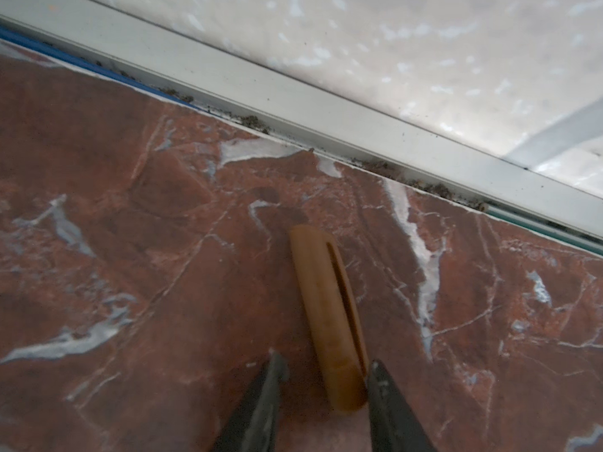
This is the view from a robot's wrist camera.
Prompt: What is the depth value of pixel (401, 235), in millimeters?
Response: Maybe 112 millimeters.

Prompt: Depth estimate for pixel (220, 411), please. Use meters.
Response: Maybe 0.099 meters.

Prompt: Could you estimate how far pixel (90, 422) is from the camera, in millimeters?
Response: It's about 95 millimeters away.

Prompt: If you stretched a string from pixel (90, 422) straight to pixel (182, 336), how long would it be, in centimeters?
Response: About 3.4 centimeters apart.

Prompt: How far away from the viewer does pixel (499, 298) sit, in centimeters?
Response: Estimated at 11.3 centimeters.

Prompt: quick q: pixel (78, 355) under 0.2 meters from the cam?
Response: yes

